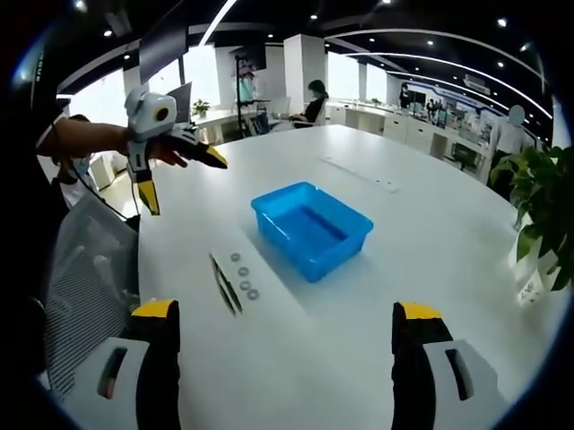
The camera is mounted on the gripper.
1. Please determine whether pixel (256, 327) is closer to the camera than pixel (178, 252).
yep
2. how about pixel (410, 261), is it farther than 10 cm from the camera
yep
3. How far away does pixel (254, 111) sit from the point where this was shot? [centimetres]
214.4
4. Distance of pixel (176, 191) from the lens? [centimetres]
47.6
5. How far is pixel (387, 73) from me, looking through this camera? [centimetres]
387.9
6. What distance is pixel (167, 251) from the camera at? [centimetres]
29.2
